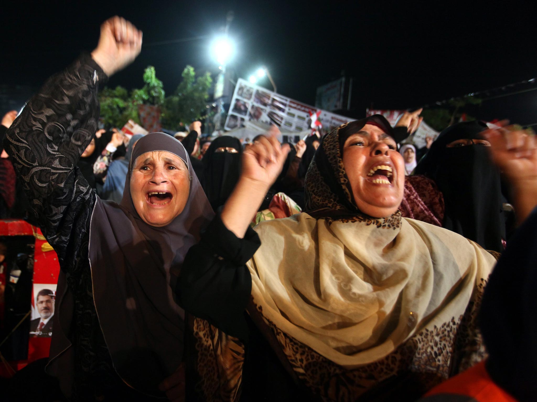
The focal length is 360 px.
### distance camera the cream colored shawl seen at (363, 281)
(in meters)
The camera is separated from the cream colored shawl seen at (363, 281) by 0.738 meters.

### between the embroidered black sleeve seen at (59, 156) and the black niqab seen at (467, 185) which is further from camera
Checking the embroidered black sleeve seen at (59, 156) against the black niqab seen at (467, 185), the farther from the camera turns out to be the black niqab.

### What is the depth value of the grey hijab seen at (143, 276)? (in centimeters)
The estimated depth of the grey hijab seen at (143, 276) from the camera is 82.5 centimeters.

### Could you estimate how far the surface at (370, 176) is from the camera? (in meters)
The distance from the camera to the surface at (370, 176) is 0.788 meters.

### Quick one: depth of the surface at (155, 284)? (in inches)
The camera is separated from the surface at (155, 284) by 32.4 inches.

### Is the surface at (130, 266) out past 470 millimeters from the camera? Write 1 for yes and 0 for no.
1

